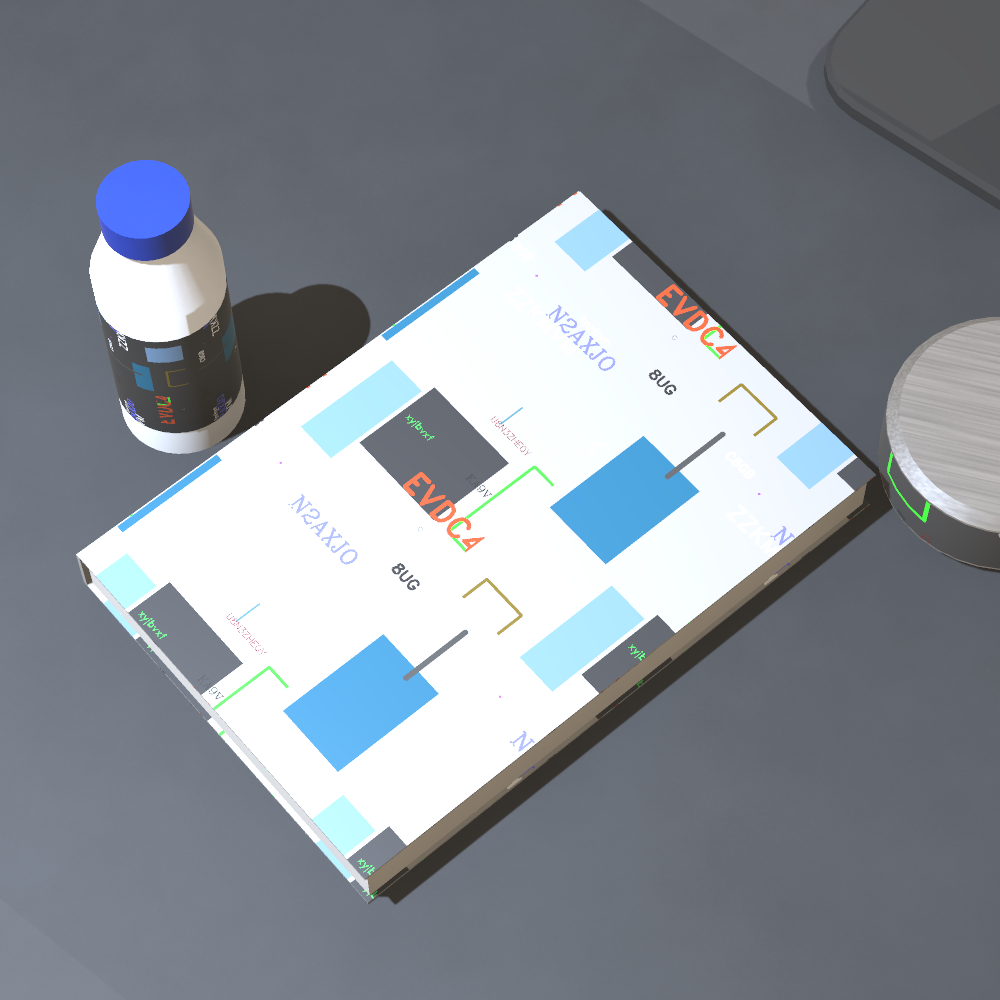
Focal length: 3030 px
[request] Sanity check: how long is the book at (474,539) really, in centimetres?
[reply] around 22.5 cm
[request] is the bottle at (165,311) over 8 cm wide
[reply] no
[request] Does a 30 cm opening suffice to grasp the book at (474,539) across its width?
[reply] yes
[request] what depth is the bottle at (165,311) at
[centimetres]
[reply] around 98.4 cm
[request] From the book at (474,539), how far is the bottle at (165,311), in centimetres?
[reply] around 13.1 cm
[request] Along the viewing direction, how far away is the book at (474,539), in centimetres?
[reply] around 102.2 cm
